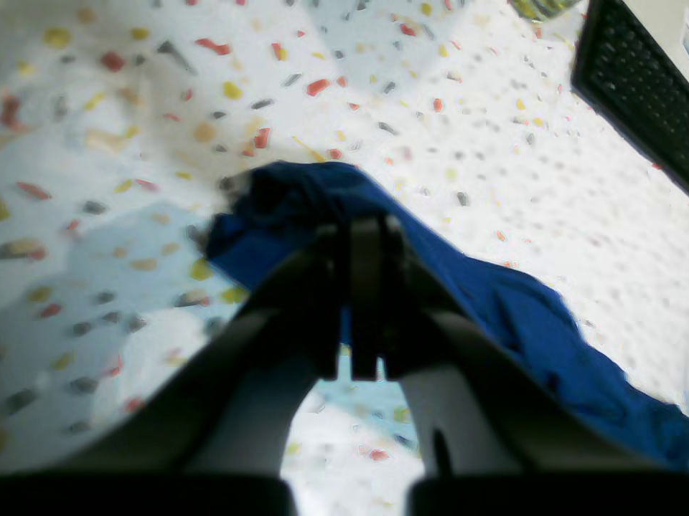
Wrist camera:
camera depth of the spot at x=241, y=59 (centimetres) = 25.7
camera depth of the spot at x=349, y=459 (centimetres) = 26.4
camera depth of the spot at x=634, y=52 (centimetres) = 44.5
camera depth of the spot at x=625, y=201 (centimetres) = 45.5
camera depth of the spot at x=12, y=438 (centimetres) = 18.8
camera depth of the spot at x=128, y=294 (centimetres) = 21.7
